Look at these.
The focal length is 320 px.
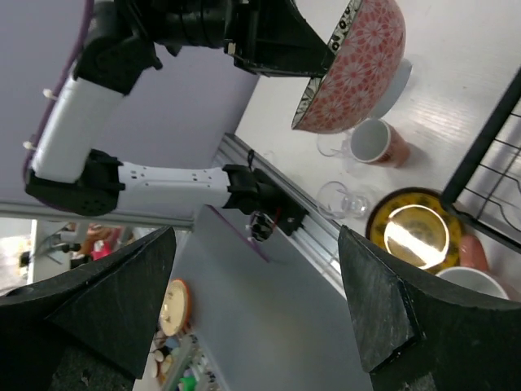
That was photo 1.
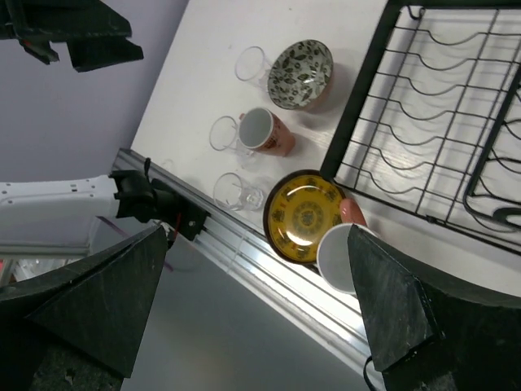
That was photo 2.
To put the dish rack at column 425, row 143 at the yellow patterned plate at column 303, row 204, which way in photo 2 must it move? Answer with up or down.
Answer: Down.
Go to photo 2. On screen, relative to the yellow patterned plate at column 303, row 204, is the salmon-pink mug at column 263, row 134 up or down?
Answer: Up.
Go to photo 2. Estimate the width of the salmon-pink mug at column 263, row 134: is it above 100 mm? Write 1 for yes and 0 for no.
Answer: 0
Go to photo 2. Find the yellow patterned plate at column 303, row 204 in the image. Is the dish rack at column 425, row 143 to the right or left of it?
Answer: Right.
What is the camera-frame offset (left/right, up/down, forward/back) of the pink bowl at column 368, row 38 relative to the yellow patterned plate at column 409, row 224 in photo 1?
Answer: Left by 163 mm, up by 139 mm, back by 309 mm.
